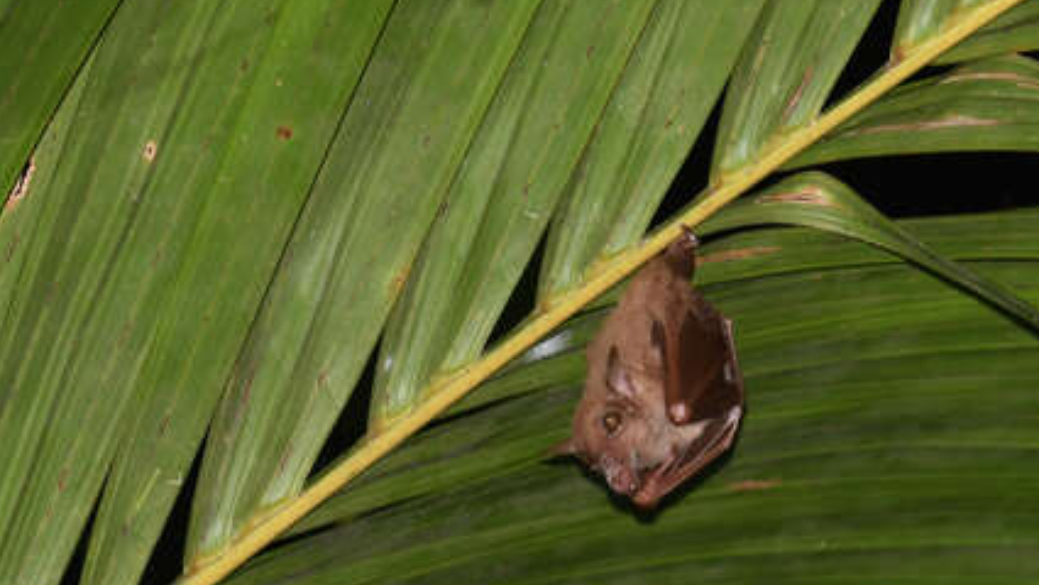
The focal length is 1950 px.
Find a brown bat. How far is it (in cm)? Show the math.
Position in the image: (658, 383)
Endpoints: (636, 505), (688, 228)
Size in the image = sqrt((688 - 636)^2 + (505 - 228)^2) = 282 px
True size ≈ 9.5 cm
Distance = focal length * true size / size in the image = 1950 * 9.5 / 282 = 65.7 cm
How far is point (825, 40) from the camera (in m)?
0.674
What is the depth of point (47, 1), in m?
0.608
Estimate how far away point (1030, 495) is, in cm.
60.6
